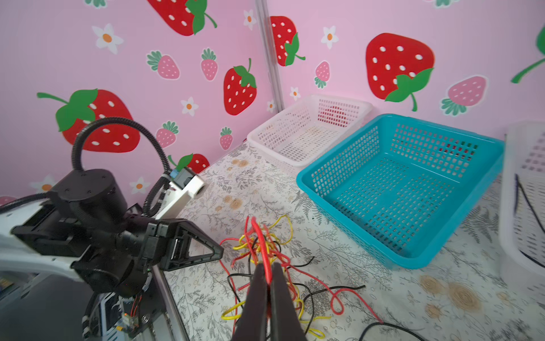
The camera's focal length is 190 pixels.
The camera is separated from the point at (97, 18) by 47.9 cm.
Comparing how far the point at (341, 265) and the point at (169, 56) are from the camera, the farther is the point at (169, 56).
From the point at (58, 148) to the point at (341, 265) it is 75.3 cm.
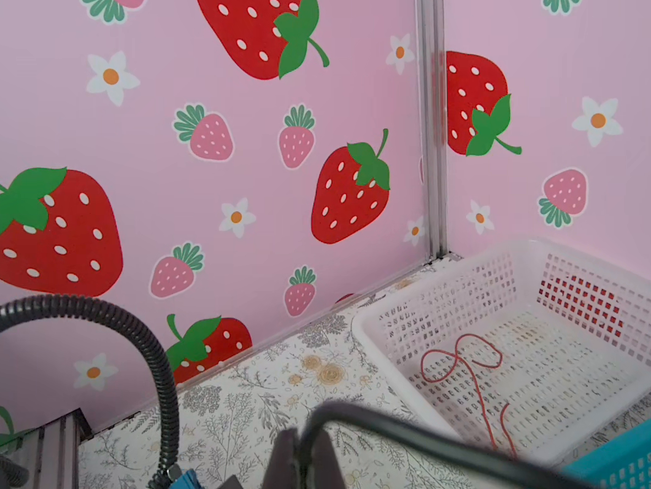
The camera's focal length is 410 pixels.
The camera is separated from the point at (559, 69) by 57.4 cm.
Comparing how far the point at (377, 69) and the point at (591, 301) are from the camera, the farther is the point at (377, 69).
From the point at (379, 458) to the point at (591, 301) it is 36.3 cm.
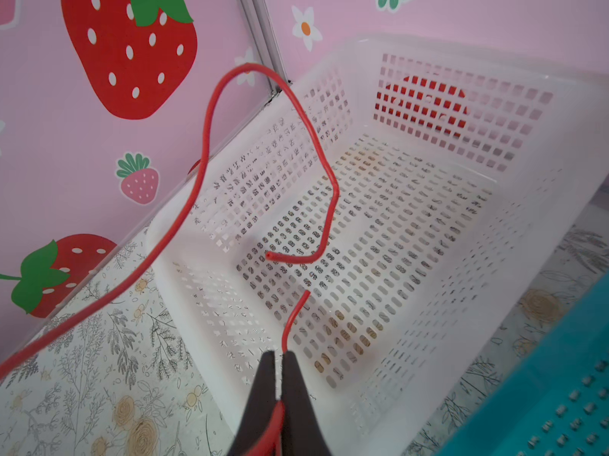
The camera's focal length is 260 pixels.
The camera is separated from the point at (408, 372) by 16.5 cm.
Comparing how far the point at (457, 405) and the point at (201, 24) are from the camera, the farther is the point at (201, 24).
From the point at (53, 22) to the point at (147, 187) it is 23.4 cm.
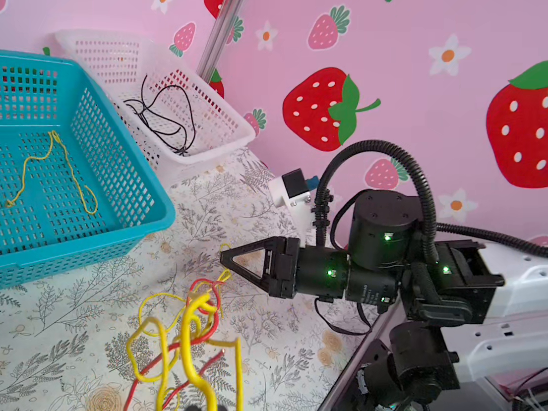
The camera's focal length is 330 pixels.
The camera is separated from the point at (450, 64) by 69.2 cm.
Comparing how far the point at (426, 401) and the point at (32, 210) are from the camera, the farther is the point at (426, 401).
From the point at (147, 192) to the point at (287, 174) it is 19.5 cm.
